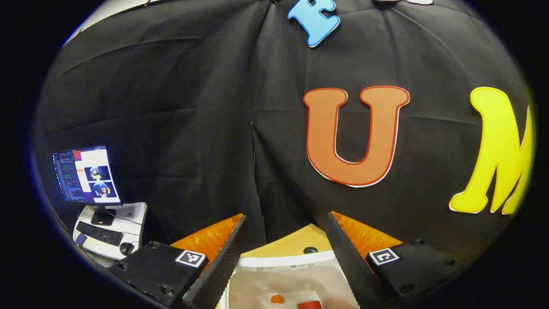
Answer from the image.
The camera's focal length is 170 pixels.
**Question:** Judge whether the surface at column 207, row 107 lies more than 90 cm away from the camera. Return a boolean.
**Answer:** False

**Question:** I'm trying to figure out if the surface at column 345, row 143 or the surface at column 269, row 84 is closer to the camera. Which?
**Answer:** The surface at column 345, row 143

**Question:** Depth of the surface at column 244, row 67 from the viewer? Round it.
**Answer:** 63 cm

